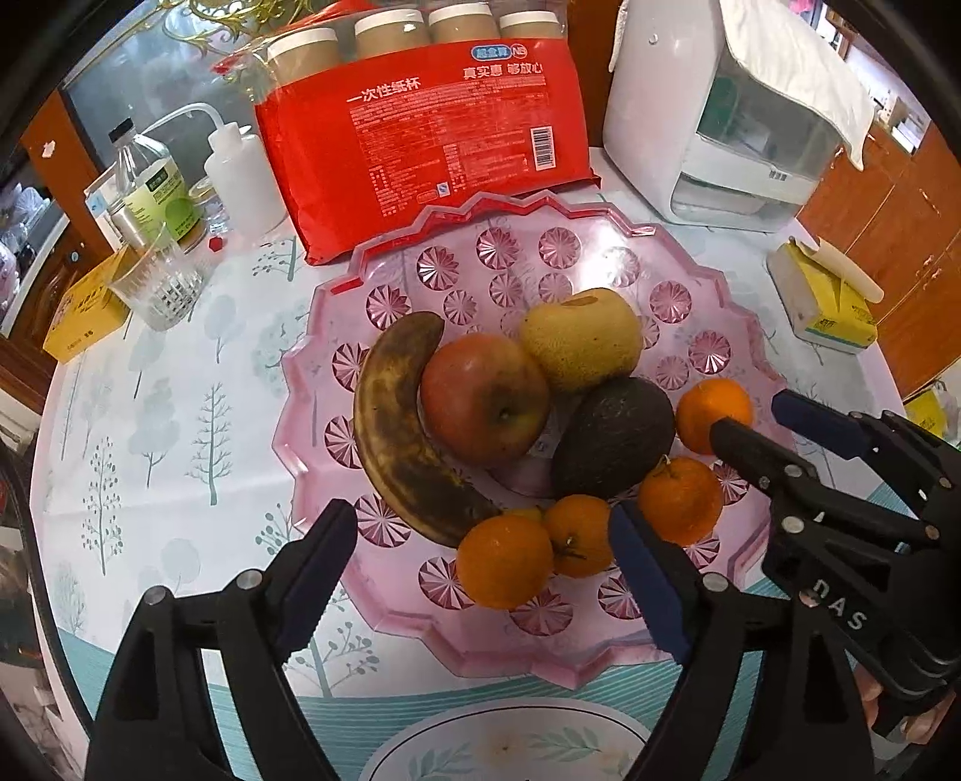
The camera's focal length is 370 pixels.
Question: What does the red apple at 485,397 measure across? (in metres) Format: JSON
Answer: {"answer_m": 0.066}

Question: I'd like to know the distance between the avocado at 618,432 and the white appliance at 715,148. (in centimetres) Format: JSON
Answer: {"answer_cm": 27.1}

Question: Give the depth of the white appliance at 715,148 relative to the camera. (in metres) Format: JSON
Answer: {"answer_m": 0.207}

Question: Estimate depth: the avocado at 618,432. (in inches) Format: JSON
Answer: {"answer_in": 6.7}

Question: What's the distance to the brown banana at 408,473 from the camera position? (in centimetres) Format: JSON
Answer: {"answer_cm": 15.6}

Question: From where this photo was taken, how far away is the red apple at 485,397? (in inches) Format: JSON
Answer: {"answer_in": 6.6}

